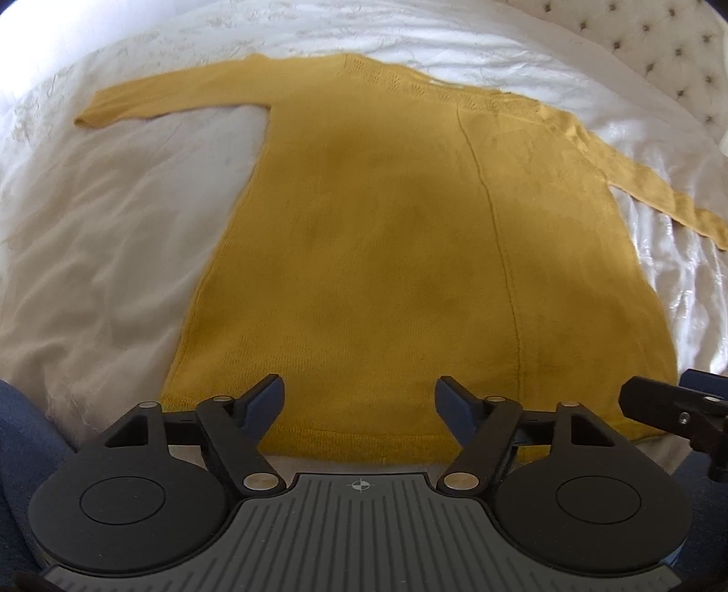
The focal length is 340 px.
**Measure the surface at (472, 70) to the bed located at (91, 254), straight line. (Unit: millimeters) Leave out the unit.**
553

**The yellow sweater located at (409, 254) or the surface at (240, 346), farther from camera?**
yellow sweater located at (409, 254)

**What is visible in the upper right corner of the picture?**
It is a pale, padded surface with a tufted pattern.

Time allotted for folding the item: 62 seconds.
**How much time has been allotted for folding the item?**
The time allotted for folding the item is 62 seconds.

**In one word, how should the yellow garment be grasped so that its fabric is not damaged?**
Gently

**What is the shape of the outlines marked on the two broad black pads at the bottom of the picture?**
Round or oval

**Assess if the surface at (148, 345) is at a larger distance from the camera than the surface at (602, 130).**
no

